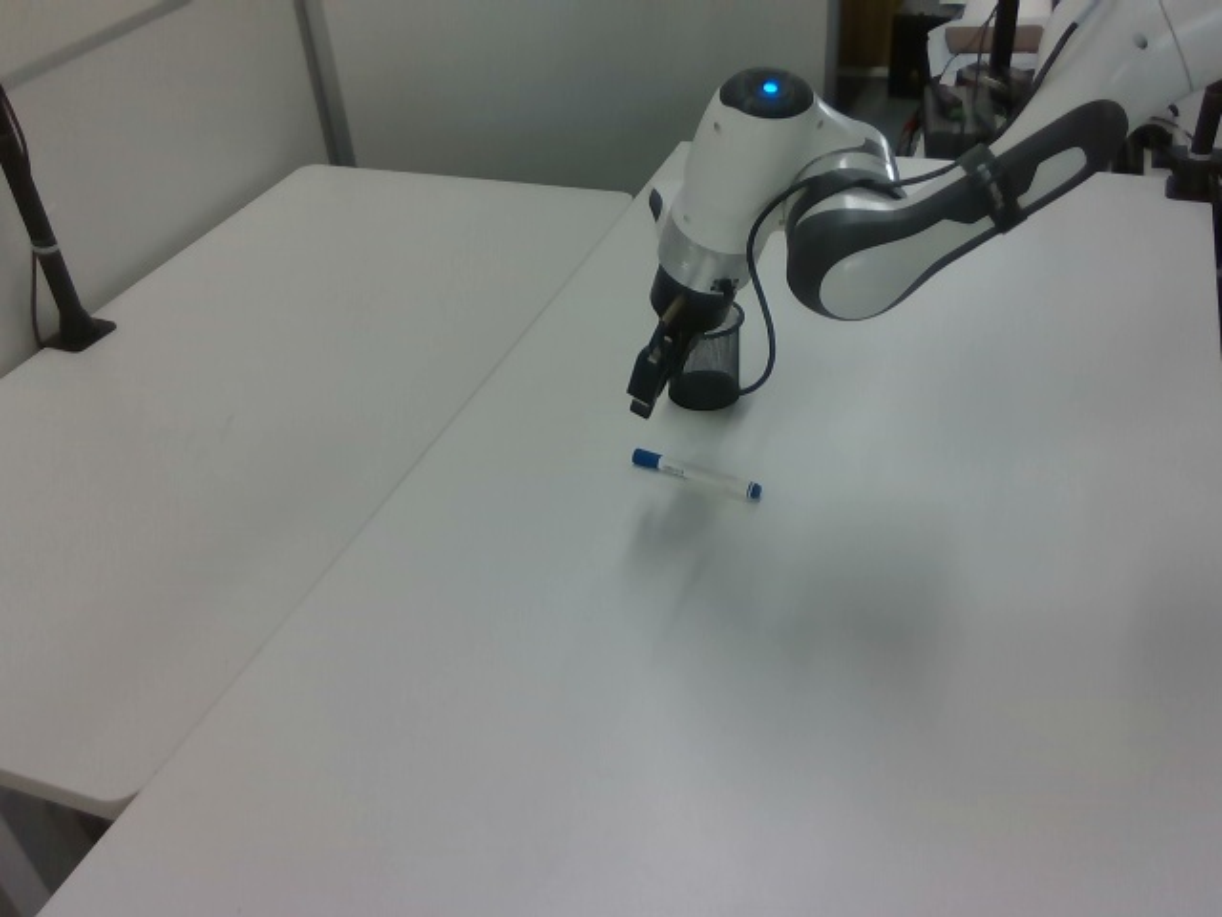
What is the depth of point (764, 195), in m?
0.915
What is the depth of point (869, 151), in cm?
91.8
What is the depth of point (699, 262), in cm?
97.0
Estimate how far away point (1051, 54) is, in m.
0.833
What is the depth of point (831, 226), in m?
0.868
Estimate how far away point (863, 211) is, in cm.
86.8
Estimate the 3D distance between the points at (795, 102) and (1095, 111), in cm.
21.1
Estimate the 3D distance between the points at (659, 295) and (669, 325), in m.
0.029
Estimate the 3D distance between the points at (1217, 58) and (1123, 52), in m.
0.065
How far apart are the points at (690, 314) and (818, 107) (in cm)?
21.2
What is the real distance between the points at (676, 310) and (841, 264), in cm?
19.5
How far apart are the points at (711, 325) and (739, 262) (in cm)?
8.3
